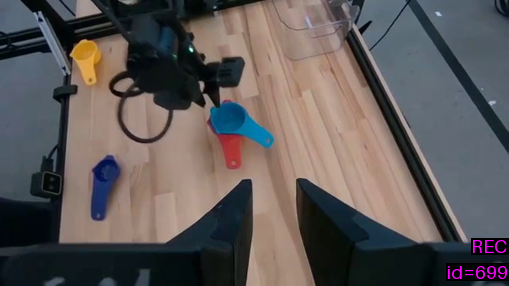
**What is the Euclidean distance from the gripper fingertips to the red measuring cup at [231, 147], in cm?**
40.2

